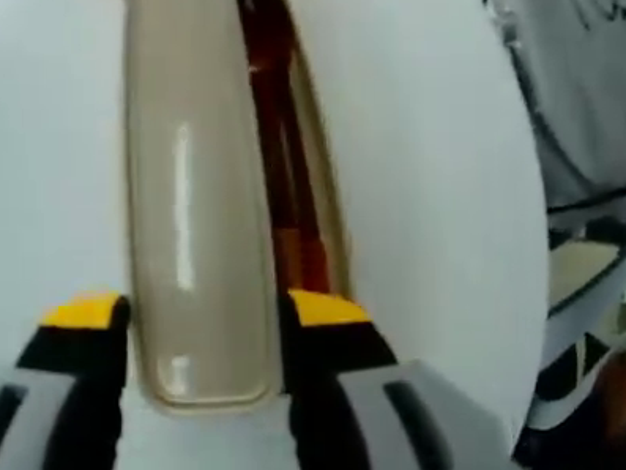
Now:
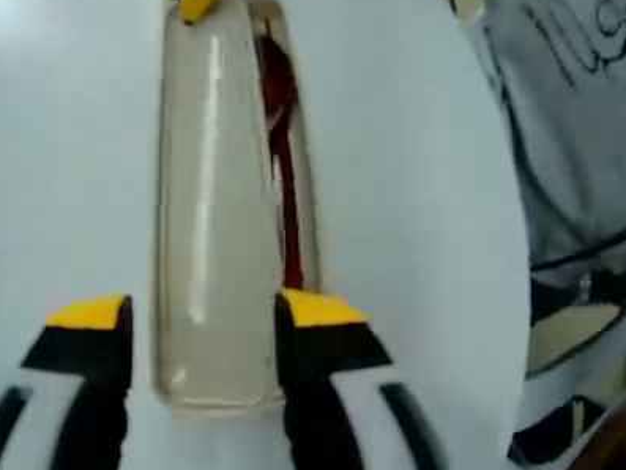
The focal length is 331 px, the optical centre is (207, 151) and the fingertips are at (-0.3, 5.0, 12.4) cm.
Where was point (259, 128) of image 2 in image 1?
[243, 87]
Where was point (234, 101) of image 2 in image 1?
[215, 57]
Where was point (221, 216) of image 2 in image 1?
[203, 193]
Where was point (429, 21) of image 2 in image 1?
out of view
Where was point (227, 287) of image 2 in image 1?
[215, 272]
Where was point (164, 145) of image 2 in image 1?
[136, 120]
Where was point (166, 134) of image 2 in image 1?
[132, 108]
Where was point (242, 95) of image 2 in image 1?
[224, 49]
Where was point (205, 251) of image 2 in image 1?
[188, 233]
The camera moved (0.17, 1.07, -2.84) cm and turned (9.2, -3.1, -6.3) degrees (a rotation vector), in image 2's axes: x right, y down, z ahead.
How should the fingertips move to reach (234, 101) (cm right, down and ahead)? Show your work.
Match in image 1: (215, 57)
Lens distortion: too large to triangulate
Estimated depth ≈ 18.2 cm
Right of the camera = (x − centre x) × depth / focal length = (234 − 207) × 18.2 / 331 = 1.5 cm
Down from the camera = (y − centre y) × depth / focal length = (101 − 151) × 18.2 / 331 = -2.7 cm
Offset = (right, down, depth) − fingertips = (1.5, -2.7, 18.2) − (-0.3, 5.0, 12.4) = (1.8, -7.7, 5.8) cm
Between the fingers? no
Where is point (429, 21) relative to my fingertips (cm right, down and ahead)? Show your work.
Match in image 1: out of view, so can't triangulate
Estimated depth ≈ 20.4 cm
Right of the camera ≈ 17.7 cm
Down from the camera ≈ -10.4 cm
Offset = (right, down, depth) − fingertips = (17.7, -10.4, 20.4) − (-0.3, 5.0, 12.4) = (18.0, -15.4, 8.0) cm
Between the fingers? no
